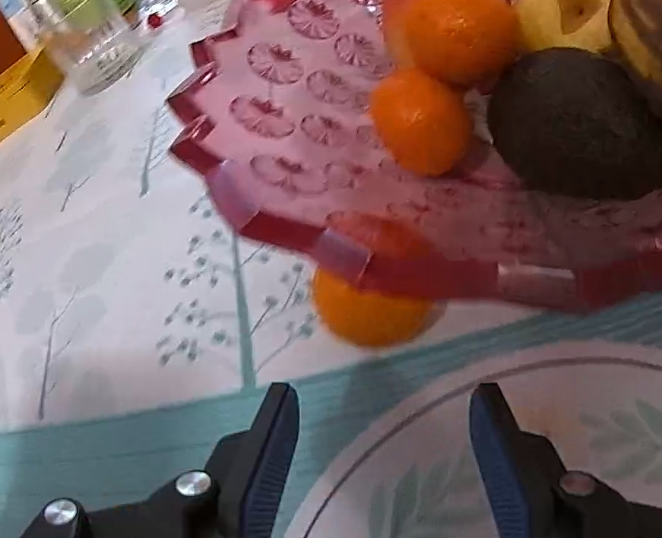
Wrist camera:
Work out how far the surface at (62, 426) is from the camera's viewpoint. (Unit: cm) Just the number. 19.3
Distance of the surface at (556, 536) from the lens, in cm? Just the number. 6.2
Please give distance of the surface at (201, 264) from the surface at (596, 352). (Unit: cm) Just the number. 17.4
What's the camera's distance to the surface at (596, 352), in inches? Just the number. 5.5
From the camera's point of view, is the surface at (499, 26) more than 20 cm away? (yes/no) no
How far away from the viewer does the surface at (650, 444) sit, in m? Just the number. 0.117
